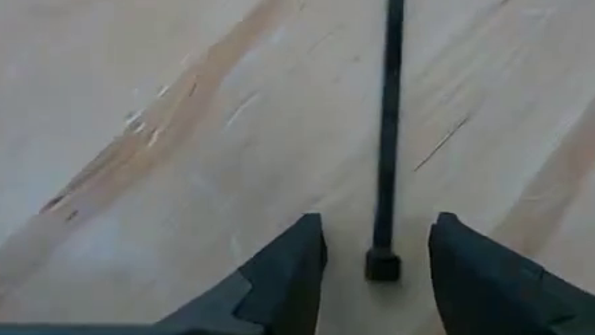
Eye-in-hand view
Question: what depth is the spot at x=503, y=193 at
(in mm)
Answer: 109 mm

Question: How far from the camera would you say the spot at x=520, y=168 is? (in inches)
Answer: 4.3 in

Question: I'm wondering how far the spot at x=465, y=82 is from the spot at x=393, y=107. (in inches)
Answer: 0.8 in

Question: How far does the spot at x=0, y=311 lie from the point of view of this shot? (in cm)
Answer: 9.7 cm

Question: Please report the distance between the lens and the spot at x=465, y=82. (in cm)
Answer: 11.1 cm

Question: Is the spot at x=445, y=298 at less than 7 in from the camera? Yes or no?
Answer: yes

